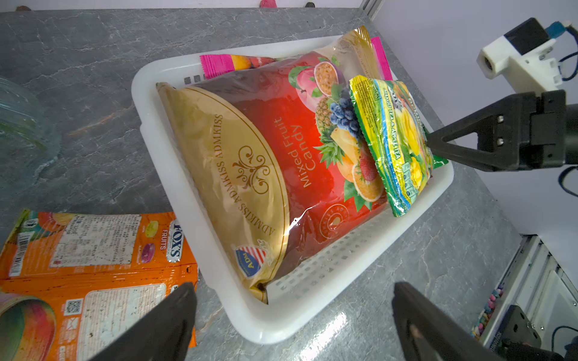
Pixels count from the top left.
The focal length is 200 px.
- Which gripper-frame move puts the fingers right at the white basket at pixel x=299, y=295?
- 0.7 centimeters right, then 8.2 centimeters down, then 5.5 centimeters forward
